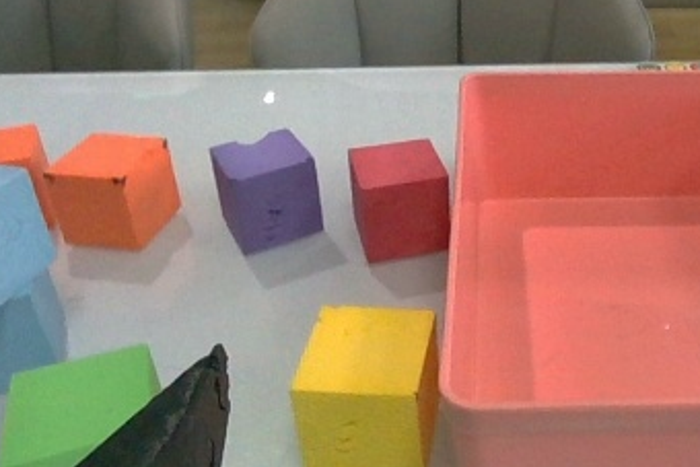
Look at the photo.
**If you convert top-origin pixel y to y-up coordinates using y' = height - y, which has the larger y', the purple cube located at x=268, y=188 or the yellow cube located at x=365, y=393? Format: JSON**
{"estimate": "the purple cube"}

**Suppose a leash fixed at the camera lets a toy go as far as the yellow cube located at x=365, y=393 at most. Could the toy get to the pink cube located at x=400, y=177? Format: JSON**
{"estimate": "no"}

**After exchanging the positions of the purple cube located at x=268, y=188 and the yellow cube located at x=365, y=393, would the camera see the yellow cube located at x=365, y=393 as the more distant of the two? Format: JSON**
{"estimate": "yes"}

